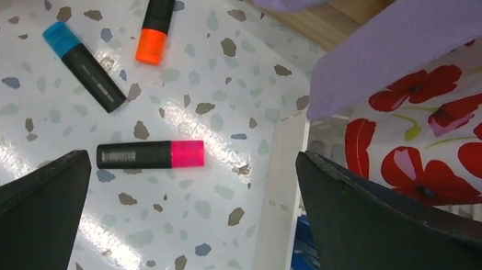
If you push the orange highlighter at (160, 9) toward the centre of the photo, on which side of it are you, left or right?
Left.

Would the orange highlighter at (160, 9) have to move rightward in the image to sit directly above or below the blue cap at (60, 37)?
No.

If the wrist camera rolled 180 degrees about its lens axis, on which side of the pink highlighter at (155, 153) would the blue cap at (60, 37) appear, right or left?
Right.

